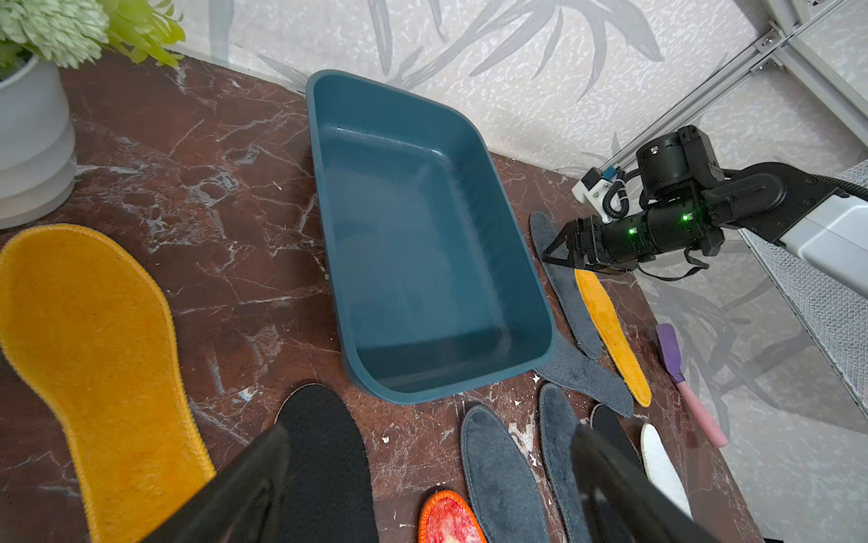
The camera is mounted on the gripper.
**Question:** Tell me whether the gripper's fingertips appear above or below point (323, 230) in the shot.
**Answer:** Below.

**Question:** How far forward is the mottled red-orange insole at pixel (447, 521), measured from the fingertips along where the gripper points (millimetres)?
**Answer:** Approximately 84 mm.

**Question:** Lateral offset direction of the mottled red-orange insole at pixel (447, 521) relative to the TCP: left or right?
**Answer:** Right.

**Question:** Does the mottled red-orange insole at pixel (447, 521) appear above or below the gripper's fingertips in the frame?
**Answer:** Below.

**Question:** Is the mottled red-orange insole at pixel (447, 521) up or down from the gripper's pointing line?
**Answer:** Down.

